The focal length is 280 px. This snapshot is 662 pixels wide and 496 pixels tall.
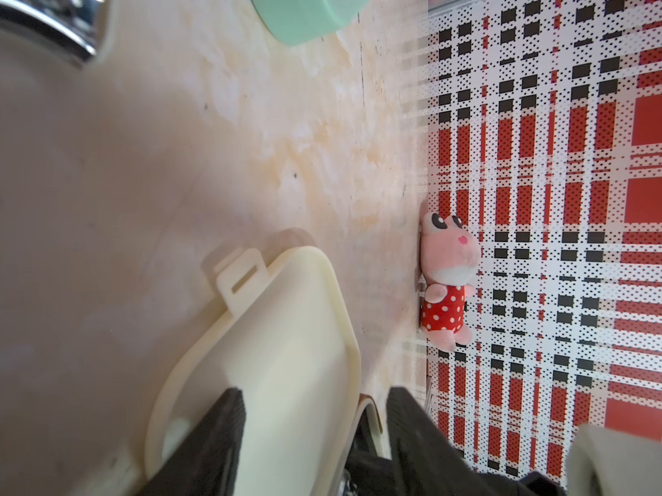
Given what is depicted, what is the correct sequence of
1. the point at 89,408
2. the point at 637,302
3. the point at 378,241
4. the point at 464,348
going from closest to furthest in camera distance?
the point at 89,408 < the point at 378,241 < the point at 637,302 < the point at 464,348

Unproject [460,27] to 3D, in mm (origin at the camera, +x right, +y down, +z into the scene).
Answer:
(241, -388, 536)

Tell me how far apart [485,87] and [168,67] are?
612 mm

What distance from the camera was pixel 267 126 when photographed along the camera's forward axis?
0.374 feet

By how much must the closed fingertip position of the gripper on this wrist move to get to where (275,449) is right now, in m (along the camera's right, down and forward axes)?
(-0.018, 0.035, 0.028)

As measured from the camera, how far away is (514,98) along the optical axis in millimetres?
520

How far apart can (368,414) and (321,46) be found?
227 millimetres

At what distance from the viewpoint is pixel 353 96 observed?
19.8 centimetres

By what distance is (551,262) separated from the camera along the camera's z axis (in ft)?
1.757

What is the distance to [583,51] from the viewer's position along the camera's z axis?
473 millimetres

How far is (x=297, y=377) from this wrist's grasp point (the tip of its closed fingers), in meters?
0.046

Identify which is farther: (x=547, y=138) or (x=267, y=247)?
(x=547, y=138)

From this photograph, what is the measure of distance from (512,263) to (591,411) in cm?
28.4

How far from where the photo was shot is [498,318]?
587 millimetres

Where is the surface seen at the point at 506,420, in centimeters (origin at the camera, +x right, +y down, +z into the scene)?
(36.3, 33.9, 61.2)

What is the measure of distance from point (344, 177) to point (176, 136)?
12.3cm

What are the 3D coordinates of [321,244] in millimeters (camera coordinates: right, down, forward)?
(-6, -2, 161)

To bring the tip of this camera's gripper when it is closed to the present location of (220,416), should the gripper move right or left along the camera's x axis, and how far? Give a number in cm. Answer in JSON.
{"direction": "left", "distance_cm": 2.5}

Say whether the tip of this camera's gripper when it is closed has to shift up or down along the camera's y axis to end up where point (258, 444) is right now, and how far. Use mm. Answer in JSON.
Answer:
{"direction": "down", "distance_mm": 26}

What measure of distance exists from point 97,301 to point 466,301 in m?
0.648

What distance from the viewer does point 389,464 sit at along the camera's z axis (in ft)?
0.531

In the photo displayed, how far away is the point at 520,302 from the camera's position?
566 millimetres

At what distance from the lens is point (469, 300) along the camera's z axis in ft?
1.985

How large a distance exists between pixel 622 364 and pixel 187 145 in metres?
0.729

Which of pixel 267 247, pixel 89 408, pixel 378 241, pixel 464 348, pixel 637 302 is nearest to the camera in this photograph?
pixel 89 408

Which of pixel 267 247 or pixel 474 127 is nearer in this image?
pixel 267 247
